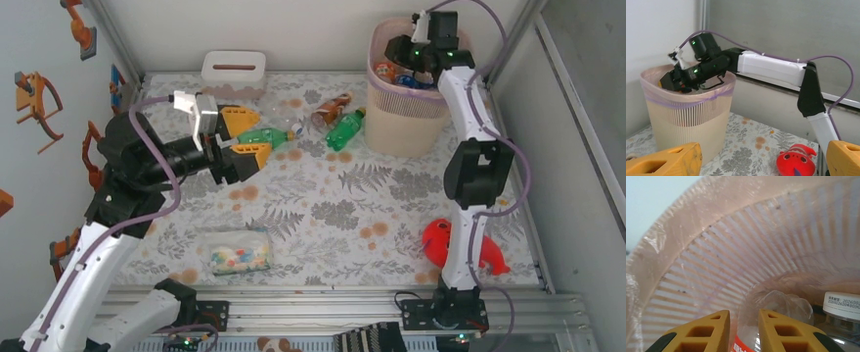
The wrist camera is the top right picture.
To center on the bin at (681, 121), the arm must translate left.
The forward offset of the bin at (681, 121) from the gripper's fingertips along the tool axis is 30.0 centimeters.
